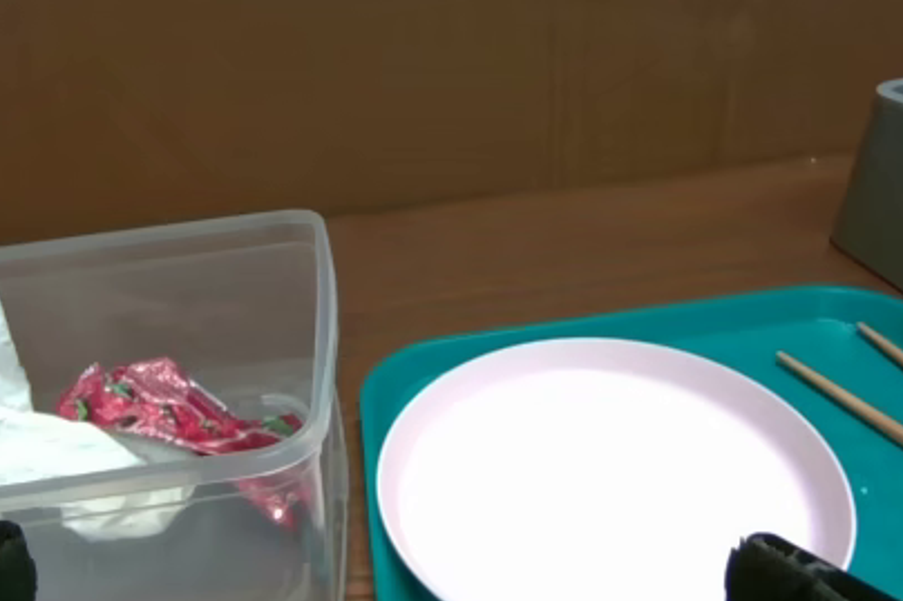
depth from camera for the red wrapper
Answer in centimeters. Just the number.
34.6
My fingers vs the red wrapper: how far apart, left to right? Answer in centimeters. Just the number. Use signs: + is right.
-11.5
